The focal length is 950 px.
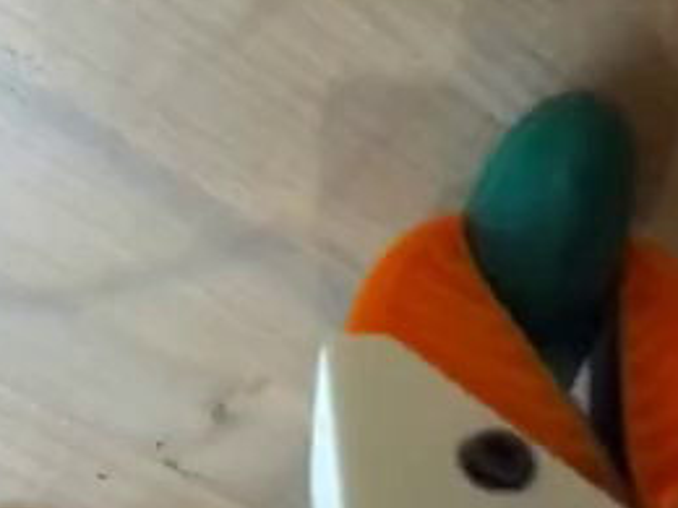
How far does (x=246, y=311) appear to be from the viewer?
0.220 metres

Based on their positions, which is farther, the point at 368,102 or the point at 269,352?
the point at 269,352

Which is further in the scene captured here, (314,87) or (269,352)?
(269,352)

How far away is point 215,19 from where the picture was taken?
0.587 feet

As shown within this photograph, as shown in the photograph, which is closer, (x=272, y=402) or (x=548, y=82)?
(x=548, y=82)

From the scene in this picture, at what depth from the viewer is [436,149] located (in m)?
0.194

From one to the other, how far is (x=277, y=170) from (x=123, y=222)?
0.121 feet

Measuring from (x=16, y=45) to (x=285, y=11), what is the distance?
0.175ft

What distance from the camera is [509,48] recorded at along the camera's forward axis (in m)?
0.181

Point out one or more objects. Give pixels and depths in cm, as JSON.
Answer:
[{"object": "dark green toy vegetable", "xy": [551, 214], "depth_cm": 17.4}]

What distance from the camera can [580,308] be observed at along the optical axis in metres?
0.173

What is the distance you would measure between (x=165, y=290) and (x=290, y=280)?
0.029 meters

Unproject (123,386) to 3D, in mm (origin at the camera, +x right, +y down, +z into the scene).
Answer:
(-54, 33, 235)

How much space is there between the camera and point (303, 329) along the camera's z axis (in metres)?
0.222

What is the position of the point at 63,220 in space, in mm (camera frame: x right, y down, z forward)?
(-61, -7, 206)

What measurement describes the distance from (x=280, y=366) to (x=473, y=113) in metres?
0.079

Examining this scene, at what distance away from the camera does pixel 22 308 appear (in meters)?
0.222

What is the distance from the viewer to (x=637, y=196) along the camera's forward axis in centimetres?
19.7
